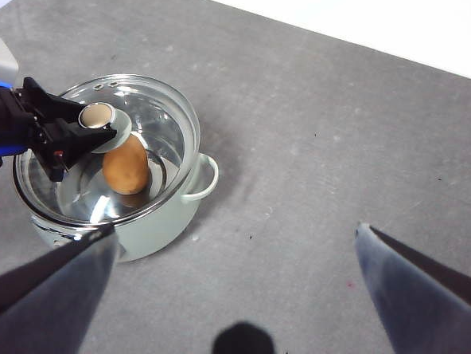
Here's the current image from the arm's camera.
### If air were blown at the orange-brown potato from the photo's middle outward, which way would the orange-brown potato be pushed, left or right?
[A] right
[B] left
B

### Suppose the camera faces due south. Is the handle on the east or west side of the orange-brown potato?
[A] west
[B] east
A

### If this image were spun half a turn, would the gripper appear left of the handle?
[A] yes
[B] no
A

